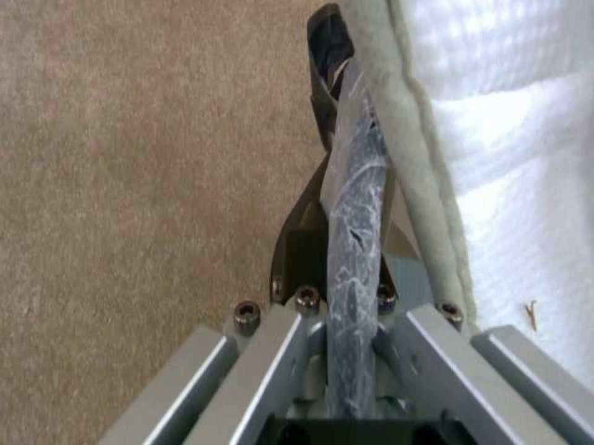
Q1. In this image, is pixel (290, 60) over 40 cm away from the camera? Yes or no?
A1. yes

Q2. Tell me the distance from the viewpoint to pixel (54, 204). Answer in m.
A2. Close to 0.384 m.

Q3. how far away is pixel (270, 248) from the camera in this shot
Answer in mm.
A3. 423 mm, roughly.

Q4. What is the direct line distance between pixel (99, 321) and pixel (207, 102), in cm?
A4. About 27.6 cm, straight-line.

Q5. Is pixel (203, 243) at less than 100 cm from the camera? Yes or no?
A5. yes

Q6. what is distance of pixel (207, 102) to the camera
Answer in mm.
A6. 476 mm from the camera.

